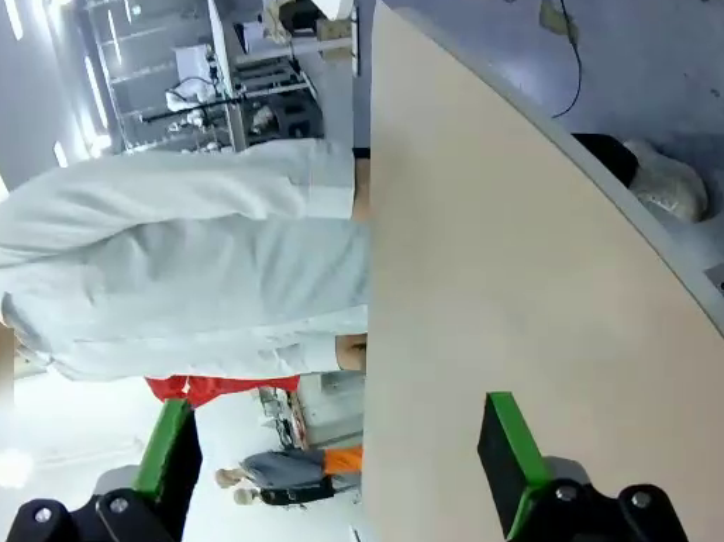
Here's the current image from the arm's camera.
What's the z-distance of the table seen at column 499, row 285 from the camera, in m?
around 0.32 m
Tell me which of the surface at column 264, row 106 and the surface at column 700, row 175 is more distant from the lens.
the surface at column 264, row 106
closer to camera: the surface at column 592, row 82 or the surface at column 54, row 33?
the surface at column 592, row 82
How far from the surface at column 79, row 399 is the table seen at column 499, row 285, in m?
around 5.32 m
The surface at column 231, row 72 is it farther from camera than the surface at column 283, row 468?
no
What's the distance to the surface at column 79, row 399 from the camera position, in m?
around 4.53 m
